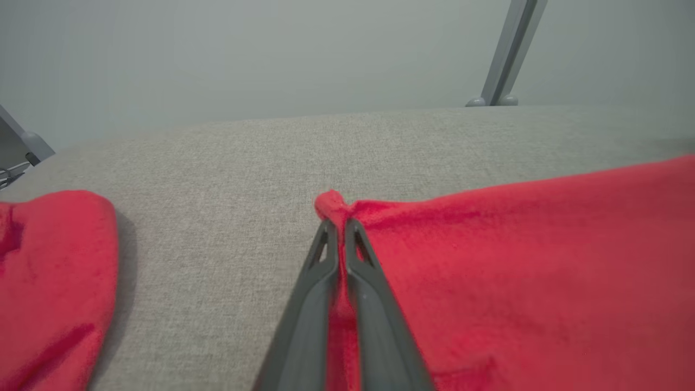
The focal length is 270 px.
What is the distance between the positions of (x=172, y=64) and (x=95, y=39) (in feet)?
0.40

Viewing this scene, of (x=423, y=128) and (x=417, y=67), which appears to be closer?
(x=423, y=128)

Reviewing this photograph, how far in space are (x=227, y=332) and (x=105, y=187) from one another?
167 millimetres

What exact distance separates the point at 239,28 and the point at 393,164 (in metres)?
0.40

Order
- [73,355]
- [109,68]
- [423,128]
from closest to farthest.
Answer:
1. [73,355]
2. [423,128]
3. [109,68]

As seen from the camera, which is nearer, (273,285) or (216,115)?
(273,285)

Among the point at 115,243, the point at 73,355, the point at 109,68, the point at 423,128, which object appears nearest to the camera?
the point at 73,355

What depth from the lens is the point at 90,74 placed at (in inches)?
17.58

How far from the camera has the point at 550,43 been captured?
1.543 ft

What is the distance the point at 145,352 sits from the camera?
0.367 ft

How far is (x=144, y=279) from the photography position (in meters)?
0.14

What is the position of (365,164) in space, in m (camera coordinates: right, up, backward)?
(0.014, 0.032, -0.199)

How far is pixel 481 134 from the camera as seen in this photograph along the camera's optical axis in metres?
0.23

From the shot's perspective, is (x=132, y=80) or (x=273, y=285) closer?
(x=273, y=285)

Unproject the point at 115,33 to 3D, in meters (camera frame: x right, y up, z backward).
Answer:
(-0.375, 0.282, -0.406)

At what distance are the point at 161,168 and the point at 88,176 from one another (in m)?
0.06

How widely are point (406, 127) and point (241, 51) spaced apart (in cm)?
35.9

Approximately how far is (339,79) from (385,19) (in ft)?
0.39

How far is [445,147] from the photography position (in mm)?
213

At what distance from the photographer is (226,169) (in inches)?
7.97

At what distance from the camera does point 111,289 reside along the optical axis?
116 millimetres

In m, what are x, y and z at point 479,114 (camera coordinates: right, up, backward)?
(0.132, 0.093, -0.265)

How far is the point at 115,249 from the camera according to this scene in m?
0.13
